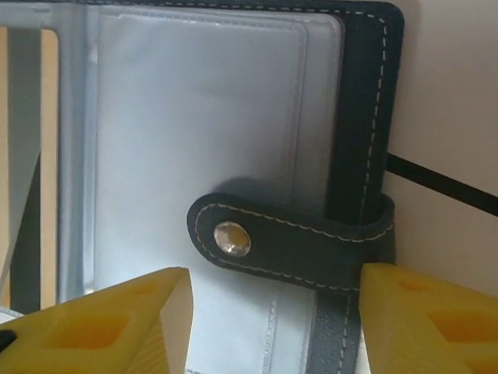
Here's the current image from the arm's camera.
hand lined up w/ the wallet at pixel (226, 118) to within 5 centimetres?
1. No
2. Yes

2

